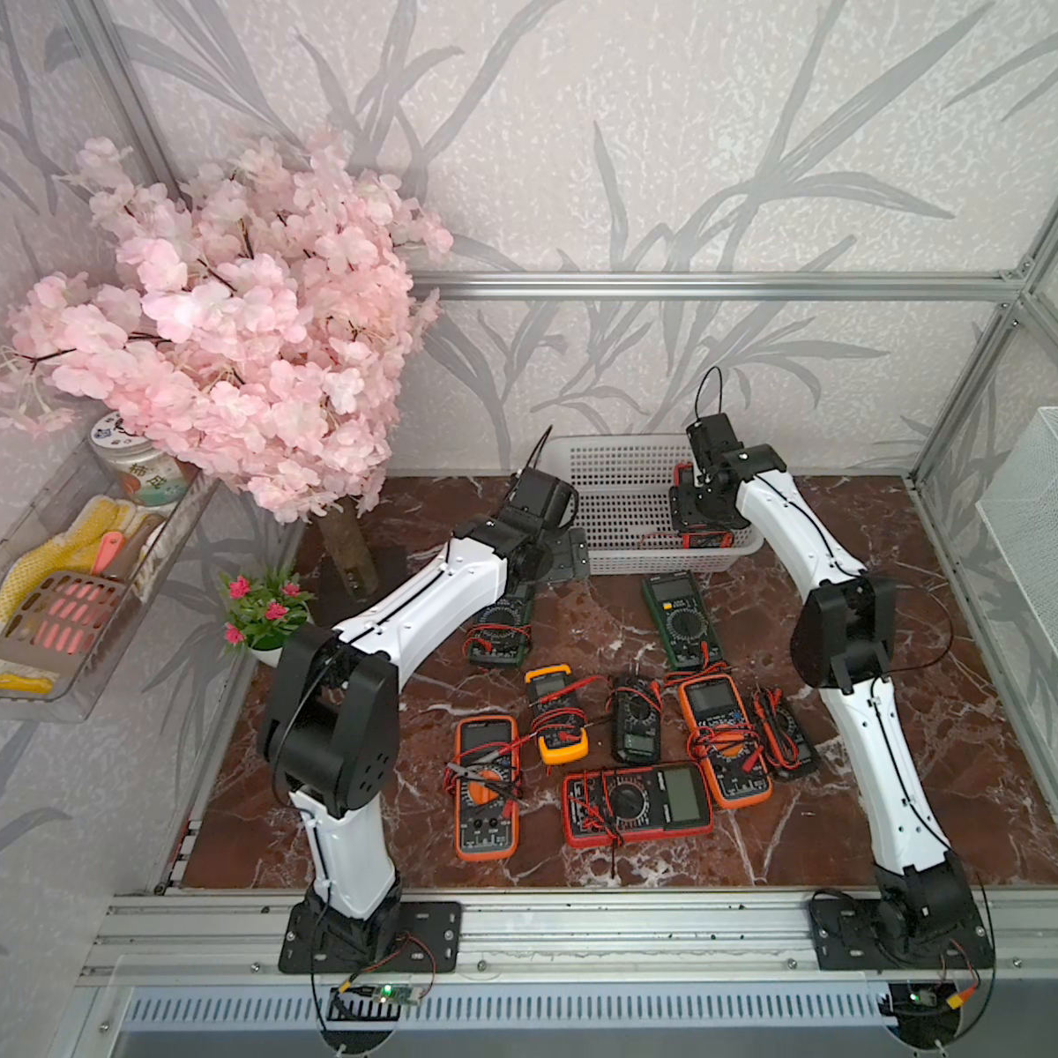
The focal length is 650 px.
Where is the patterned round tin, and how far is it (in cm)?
(162, 481), 73.7 cm
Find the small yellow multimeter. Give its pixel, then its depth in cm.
(565, 740), 85.7 cm
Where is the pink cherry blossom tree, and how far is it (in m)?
(252, 316), 0.533 m
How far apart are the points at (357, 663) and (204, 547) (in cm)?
60.9
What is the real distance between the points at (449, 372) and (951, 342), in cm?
83.4
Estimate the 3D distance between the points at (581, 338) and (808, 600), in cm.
59.2
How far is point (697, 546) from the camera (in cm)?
103.3
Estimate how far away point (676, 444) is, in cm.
114.9
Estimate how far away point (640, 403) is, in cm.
116.0
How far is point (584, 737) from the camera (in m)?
0.86
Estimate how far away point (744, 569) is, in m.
1.10
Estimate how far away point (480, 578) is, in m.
0.61
